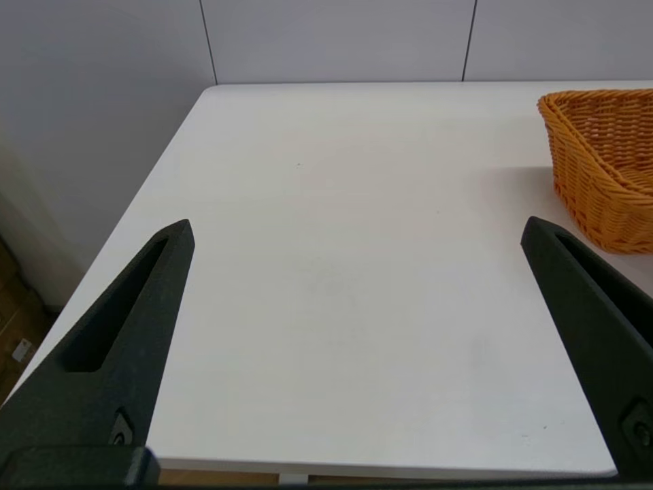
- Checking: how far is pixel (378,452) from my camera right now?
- 27.3cm
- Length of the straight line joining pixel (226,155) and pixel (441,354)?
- 35.1cm
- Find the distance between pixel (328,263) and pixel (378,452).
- 17.2cm
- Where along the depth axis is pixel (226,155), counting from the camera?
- 53.5cm
